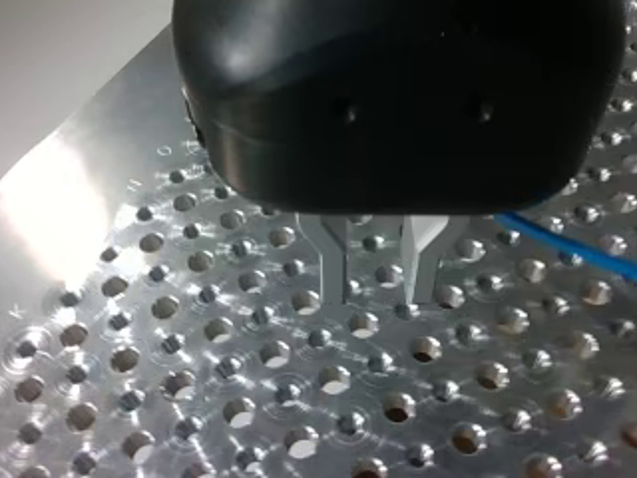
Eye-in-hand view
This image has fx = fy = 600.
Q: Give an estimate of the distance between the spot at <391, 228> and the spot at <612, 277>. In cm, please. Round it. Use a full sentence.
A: The spot at <391, 228> and the spot at <612, 277> sit about 7 cm from each other.
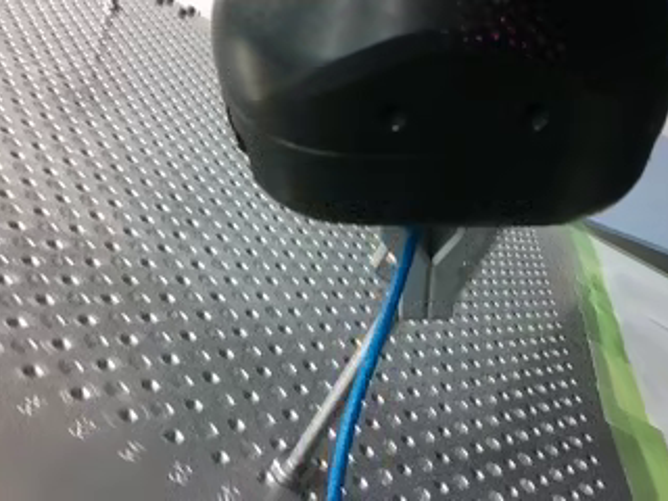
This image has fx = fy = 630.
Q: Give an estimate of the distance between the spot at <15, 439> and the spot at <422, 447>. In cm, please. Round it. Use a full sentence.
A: The spot at <15, 439> and the spot at <422, 447> sit about 18 cm from each other.
